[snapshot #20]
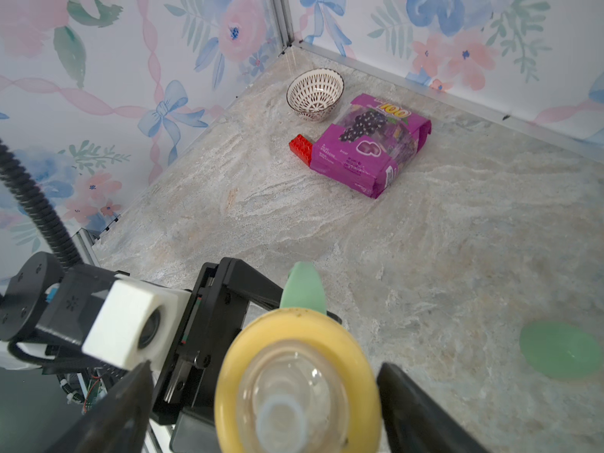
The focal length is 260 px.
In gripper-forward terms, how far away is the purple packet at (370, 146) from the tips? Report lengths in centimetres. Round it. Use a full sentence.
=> Looking down the gripper's axis, the fingertips are behind the purple packet at (370, 146) by 37 centimeters.
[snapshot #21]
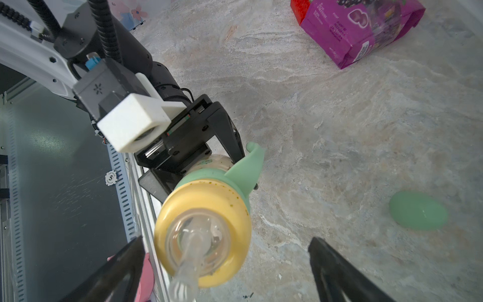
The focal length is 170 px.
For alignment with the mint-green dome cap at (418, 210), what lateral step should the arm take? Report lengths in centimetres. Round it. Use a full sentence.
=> The sideways correction needed to align the end effector with the mint-green dome cap at (418, 210) is 29 centimeters right.
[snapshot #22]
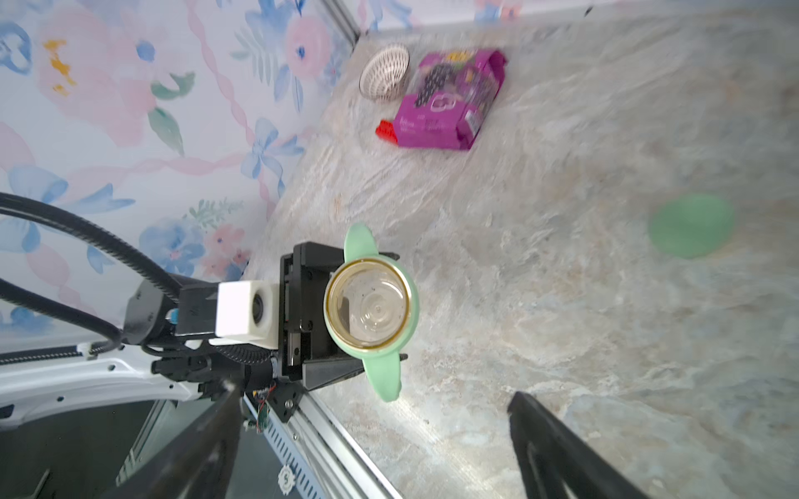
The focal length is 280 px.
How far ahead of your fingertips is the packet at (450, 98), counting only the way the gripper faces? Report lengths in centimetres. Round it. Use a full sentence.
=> The remaining forward travel before the fingers are even with the packet at (450, 98) is 43 centimeters.
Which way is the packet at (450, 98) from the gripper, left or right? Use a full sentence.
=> The side of the gripper that the packet at (450, 98) is on is the right.
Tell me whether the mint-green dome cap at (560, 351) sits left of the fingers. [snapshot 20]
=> Nope.
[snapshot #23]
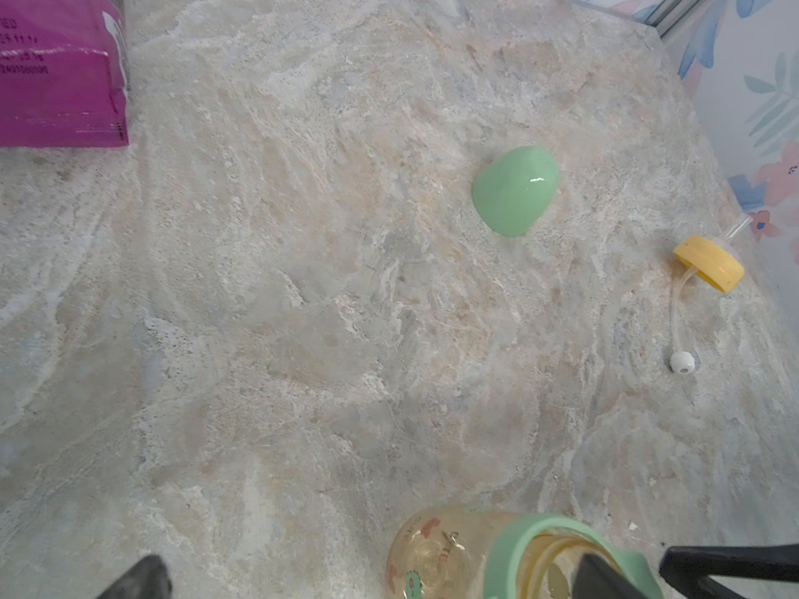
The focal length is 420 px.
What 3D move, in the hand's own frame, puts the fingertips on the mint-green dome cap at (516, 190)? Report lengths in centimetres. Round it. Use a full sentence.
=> The gripper-frame move from the fingertips to the mint-green dome cap at (516, 190) is 11 centimeters right, 3 centimeters up and 27 centimeters forward.
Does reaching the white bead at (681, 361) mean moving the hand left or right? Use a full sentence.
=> In this image, the white bead at (681, 361) sits on the gripper's right.
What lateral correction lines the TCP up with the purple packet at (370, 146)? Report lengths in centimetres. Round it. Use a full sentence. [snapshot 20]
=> Laterally, the purple packet at (370, 146) lies away from the gripper tips by 16 centimeters right.
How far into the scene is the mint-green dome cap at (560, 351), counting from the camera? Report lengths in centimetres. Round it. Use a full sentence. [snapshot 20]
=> Relative to the camera, the mint-green dome cap at (560, 351) sits at a depth of 29 centimeters.
